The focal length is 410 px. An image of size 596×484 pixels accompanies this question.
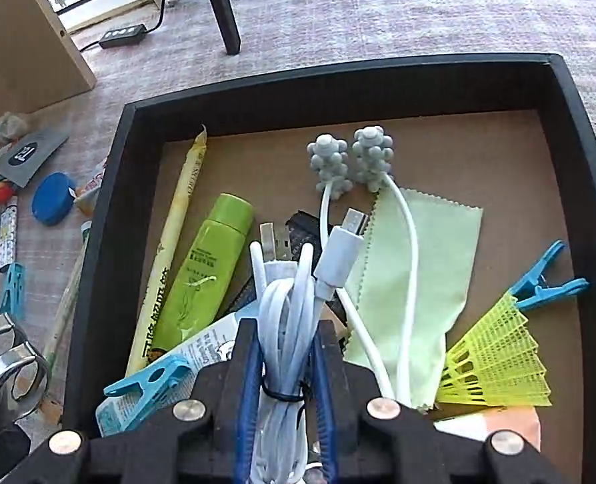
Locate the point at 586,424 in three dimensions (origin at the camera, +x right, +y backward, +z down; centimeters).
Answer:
(16.3, -17.3, 10.5)

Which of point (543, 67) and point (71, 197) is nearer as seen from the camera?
point (543, 67)

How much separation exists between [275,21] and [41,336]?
0.352 m

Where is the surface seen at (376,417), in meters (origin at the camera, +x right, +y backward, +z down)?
(0.016, -0.077, 0.036)

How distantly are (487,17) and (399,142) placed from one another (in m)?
0.162

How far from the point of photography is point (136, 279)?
27.3 cm

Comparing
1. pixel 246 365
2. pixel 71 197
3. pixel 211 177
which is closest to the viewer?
pixel 246 365

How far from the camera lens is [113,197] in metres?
0.256

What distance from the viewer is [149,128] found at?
294 millimetres

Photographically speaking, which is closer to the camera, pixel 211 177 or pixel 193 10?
pixel 211 177

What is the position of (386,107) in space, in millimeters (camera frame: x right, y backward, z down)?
(61, -266, -92)

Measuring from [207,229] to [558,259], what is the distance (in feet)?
0.714

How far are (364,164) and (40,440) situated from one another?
1.051 feet

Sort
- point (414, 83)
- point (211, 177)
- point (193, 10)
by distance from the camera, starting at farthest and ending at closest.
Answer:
point (193, 10) → point (211, 177) → point (414, 83)

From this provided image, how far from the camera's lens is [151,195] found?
0.298 metres

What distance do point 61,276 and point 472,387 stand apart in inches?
12.26

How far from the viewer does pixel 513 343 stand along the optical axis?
0.163 metres

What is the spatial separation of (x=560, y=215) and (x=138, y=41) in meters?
0.431

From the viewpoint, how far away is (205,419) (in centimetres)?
7.5

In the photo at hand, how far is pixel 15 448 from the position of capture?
114 millimetres

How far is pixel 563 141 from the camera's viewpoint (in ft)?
0.696

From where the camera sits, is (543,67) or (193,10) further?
(193,10)

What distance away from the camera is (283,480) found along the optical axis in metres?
0.108
